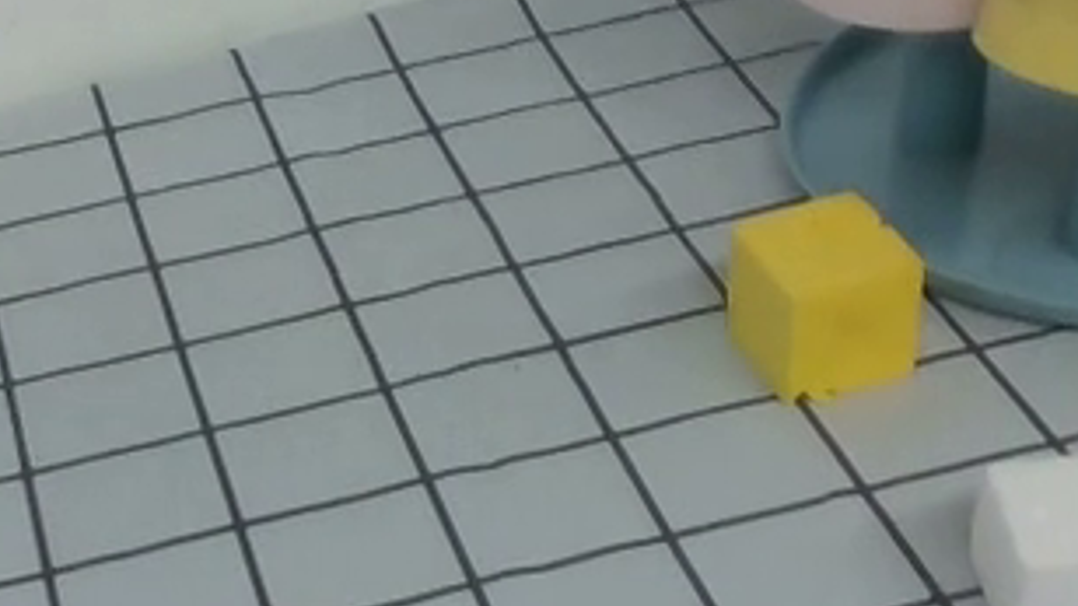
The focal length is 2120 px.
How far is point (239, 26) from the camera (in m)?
0.73
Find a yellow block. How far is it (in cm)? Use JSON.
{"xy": [824, 288], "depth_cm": 52.4}
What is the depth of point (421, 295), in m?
0.60
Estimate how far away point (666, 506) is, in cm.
51.8
